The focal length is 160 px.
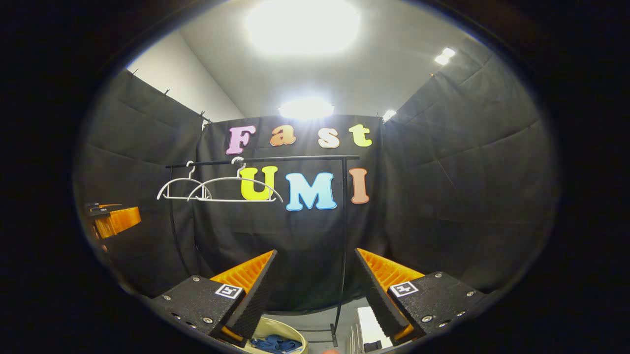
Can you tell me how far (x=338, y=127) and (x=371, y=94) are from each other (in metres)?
1.821

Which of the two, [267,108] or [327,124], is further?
[267,108]

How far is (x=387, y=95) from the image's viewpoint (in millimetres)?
2323

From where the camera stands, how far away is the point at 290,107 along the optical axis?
2.759 meters

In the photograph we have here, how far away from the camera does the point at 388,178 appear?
1.085m

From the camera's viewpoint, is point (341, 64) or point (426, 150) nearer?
point (426, 150)

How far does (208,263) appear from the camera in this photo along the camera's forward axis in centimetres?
85.6

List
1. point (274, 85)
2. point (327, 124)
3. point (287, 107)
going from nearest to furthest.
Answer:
1. point (327, 124)
2. point (274, 85)
3. point (287, 107)

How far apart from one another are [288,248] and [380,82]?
288.7cm

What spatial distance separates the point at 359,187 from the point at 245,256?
1.018 metres

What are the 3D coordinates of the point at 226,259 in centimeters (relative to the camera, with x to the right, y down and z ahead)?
(-67.4, 67.1, 90.6)

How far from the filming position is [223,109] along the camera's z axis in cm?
228.1

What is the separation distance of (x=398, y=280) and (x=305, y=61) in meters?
2.517

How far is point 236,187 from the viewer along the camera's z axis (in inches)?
42.90

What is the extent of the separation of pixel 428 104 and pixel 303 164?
999 millimetres

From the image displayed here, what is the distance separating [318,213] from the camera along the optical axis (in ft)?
3.469

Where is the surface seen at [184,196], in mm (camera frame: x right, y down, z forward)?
(-1020, 143, 896)

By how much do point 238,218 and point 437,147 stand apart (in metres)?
1.362

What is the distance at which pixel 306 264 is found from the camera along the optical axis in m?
0.968

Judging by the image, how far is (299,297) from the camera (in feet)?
2.960

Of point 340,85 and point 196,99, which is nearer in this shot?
point 196,99

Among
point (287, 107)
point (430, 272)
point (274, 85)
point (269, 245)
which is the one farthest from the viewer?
point (287, 107)

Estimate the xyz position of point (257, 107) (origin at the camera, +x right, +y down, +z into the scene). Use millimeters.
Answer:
(-1191, -1684, 2726)
